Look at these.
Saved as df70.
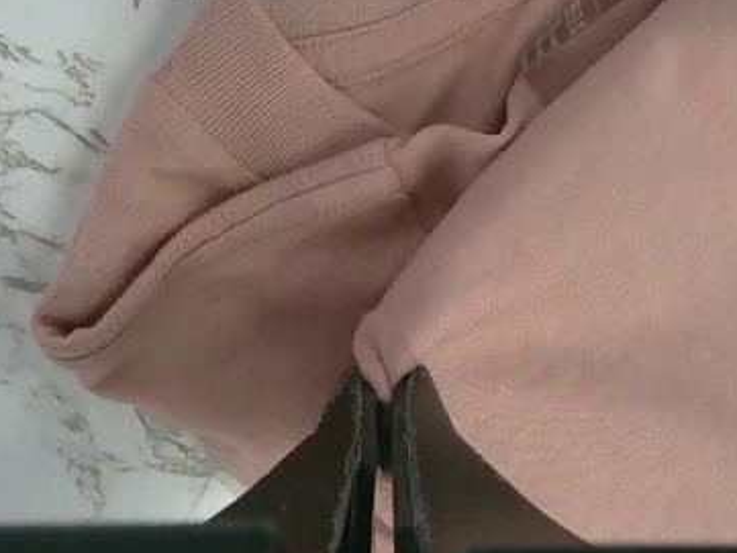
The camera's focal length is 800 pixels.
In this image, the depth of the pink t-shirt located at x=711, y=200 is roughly 16.8 cm.
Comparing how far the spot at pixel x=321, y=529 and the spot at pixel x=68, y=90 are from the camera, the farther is the spot at pixel x=68, y=90.
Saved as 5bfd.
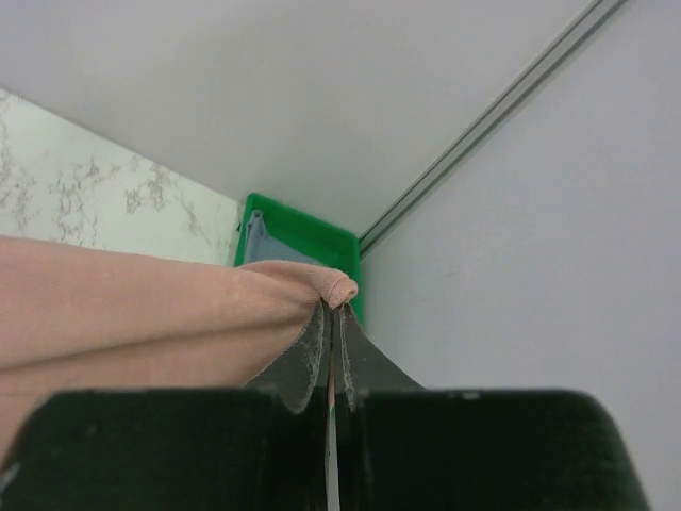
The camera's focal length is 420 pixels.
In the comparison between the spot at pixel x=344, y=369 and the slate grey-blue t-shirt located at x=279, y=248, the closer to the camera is the spot at pixel x=344, y=369.
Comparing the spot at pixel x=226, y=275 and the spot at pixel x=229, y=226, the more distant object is the spot at pixel x=229, y=226.
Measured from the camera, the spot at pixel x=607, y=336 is 38.0 cm away.
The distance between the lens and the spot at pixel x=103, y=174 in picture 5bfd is 70.4 cm.
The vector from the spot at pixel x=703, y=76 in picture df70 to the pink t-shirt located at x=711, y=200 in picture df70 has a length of 2.6 cm.
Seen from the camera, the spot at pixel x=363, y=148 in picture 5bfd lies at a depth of 72.1 cm.
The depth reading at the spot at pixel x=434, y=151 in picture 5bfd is 71.3 cm.
